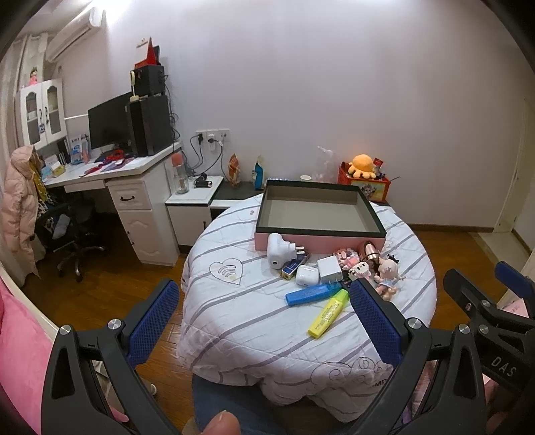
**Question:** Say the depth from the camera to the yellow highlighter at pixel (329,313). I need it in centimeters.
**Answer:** In this image, the depth of the yellow highlighter at pixel (329,313) is roughly 28.9 cm.

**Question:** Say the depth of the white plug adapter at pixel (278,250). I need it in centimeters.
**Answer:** In this image, the depth of the white plug adapter at pixel (278,250) is roughly 37.2 cm.

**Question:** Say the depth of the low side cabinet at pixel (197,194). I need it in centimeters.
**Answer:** In this image, the depth of the low side cabinet at pixel (197,194) is roughly 125.8 cm.

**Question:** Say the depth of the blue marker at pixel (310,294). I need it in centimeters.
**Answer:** In this image, the depth of the blue marker at pixel (310,294) is roughly 32.2 cm.

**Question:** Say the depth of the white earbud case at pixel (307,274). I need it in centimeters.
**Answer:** In this image, the depth of the white earbud case at pixel (307,274) is roughly 35.4 cm.

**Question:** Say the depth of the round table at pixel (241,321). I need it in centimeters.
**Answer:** In this image, the depth of the round table at pixel (241,321) is roughly 29.3 cm.

